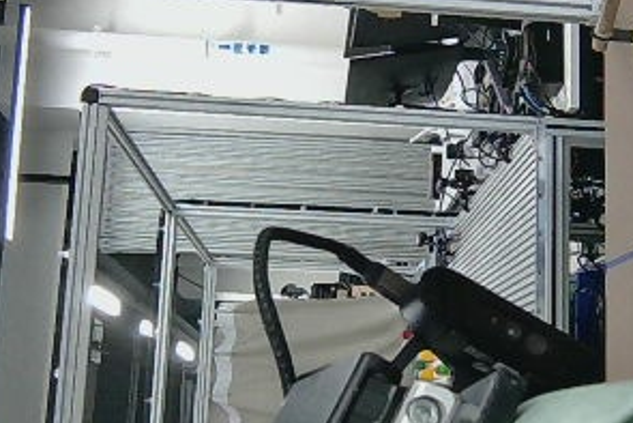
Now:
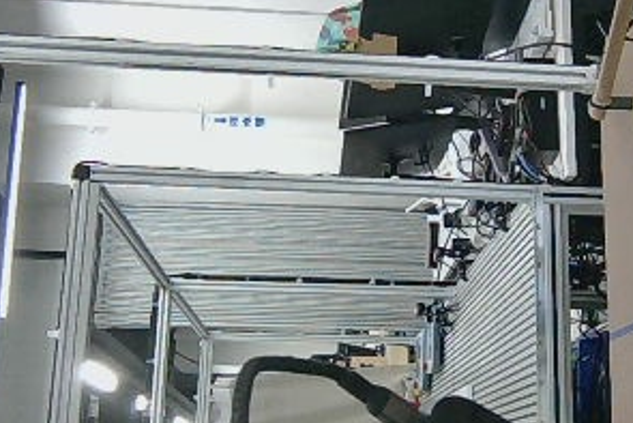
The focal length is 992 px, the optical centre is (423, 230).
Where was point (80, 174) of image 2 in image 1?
[89, 98]
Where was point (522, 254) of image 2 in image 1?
[523, 185]
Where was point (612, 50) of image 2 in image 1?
out of view
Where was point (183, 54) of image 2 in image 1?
out of view
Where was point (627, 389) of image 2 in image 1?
[621, 316]
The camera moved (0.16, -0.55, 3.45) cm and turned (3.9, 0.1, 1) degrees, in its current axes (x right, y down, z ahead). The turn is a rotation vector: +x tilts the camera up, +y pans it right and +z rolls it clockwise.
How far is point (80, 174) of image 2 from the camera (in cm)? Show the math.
In image 1: (89, 98)
Lens distortion: small
With the camera's turn undone = (89, 98) rotated by (-3.9, -0.1, -1) degrees = (88, 172)
Shift in x = 88 − 80 = 8 px, too small to triangulate
Estimated depth ≈ 199.2 cm
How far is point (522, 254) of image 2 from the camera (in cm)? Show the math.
In image 1: (523, 185)
Lens distortion: small
With the camera's turn undone = (523, 185) rotated by (-3.9, -0.1, -1) degrees = (521, 251)
Shift in y = 251 − 254 = -3 px, too small to triangulate
Estimated depth ≈ 214.6 cm
